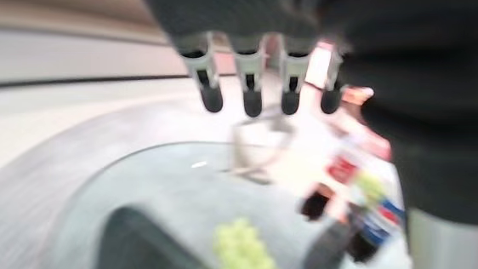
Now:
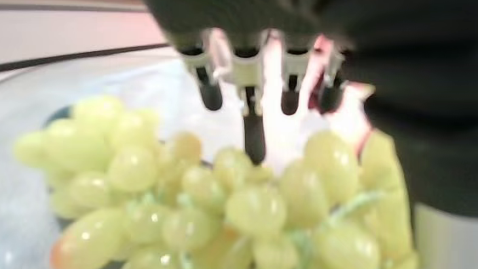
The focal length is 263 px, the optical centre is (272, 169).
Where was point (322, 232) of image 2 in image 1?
out of view
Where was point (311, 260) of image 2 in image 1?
out of view
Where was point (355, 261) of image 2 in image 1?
out of view
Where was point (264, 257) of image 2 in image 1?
out of view
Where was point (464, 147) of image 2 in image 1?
on the gripper
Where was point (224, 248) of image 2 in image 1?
out of view
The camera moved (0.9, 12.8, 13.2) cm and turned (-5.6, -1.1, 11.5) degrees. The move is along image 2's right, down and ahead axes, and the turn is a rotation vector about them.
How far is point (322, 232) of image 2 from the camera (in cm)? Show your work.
In image 1: out of view, so can't triangulate
Depth ~ 10.6 cm
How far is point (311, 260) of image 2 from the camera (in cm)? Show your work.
In image 1: out of view, so can't triangulate
Depth ~ 10.7 cm
